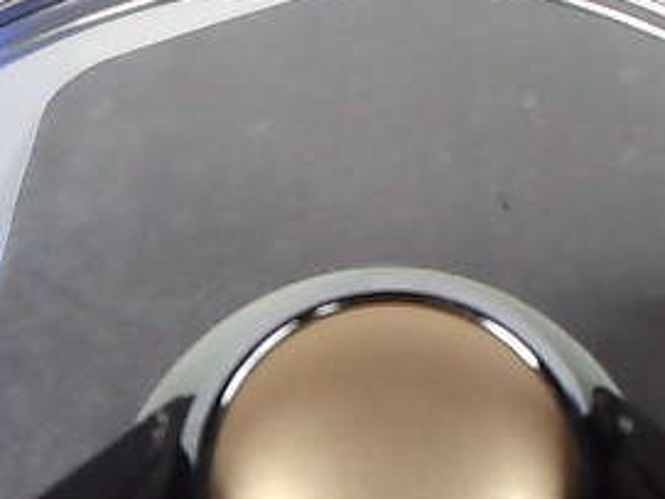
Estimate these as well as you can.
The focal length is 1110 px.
Find the lid and give the pixel.

column 327, row 180

Can you tell how far the spot at pixel column 239, row 131 is from the camera? No need to be exact. Say it as you would aloud.

seven hundred ninety millimetres

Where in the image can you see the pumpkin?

pumpkin not visible

is the spot at pixel column 398, row 224 behind the spot at pixel column 60, row 244 depth-wise
(Y/N)

N

Find a knob and give the pixel.

column 393, row 473

